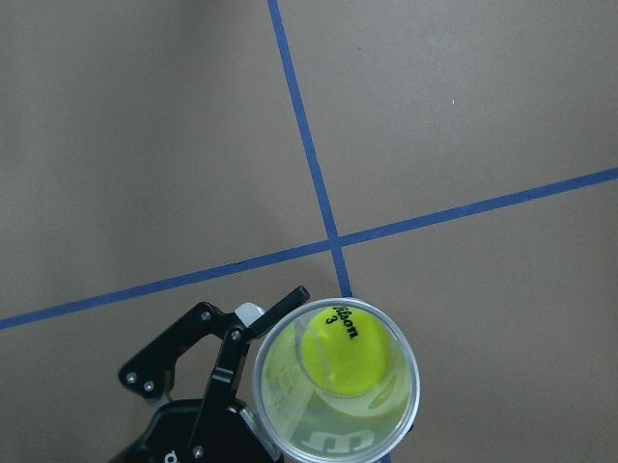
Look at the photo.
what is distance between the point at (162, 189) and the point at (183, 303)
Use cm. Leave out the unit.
11.9
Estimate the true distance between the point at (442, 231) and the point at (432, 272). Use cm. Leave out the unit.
4.0
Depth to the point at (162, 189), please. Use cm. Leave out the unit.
46.0
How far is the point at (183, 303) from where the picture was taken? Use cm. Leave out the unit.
44.1
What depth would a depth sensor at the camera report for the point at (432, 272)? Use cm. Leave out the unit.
41.5
